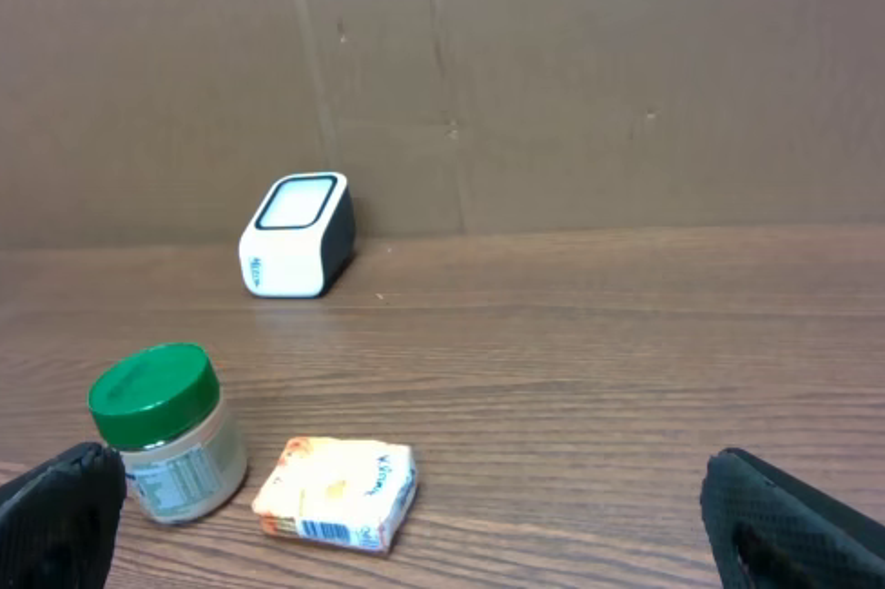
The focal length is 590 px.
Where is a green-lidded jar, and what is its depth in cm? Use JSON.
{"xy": [162, 415], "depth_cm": 30.6}
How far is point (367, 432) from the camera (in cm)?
38.7
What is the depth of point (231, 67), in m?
0.658
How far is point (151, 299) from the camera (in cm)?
63.1
